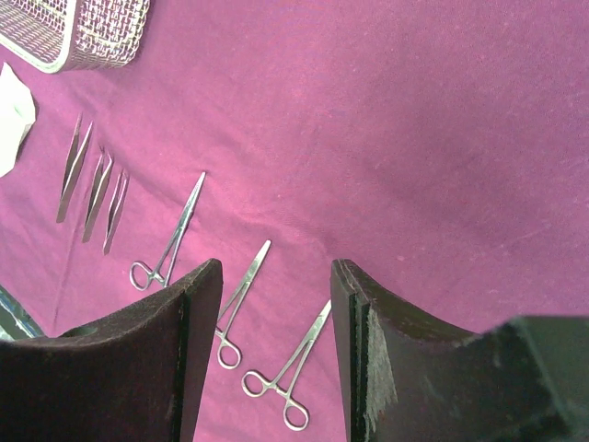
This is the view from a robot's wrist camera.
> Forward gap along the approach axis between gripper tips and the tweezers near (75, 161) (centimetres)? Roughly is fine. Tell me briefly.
Roughly 20 centimeters ahead of the tips.
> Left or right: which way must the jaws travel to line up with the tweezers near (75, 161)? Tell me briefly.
From what I can see, left.
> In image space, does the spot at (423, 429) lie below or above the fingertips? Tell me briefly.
In the picture, the spot at (423, 429) is below the fingertips.
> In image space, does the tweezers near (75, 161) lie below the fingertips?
No.
